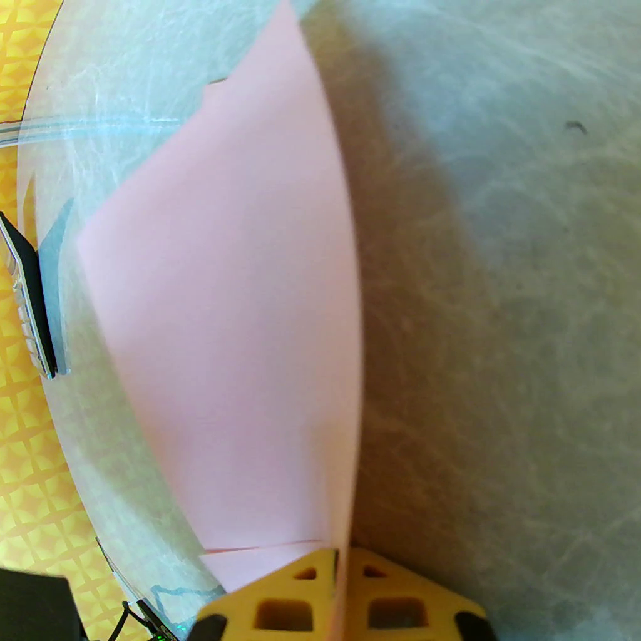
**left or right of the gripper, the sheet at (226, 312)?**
left

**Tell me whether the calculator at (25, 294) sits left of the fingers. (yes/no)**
yes

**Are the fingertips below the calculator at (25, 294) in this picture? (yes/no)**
yes

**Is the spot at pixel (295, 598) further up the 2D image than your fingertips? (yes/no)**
no

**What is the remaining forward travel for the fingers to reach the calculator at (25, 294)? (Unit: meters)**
about 0.237 meters

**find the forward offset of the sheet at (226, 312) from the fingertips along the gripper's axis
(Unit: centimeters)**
about 3.3 centimeters

